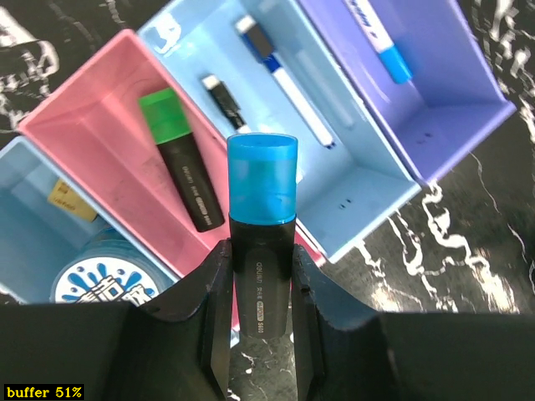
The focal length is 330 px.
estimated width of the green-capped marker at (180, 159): 0.025 meters
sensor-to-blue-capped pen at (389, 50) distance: 0.241 meters
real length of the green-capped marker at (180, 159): 0.104 meters
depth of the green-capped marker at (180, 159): 0.228 meters
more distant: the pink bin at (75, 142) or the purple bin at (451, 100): the purple bin
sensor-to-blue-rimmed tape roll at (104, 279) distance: 0.185 meters
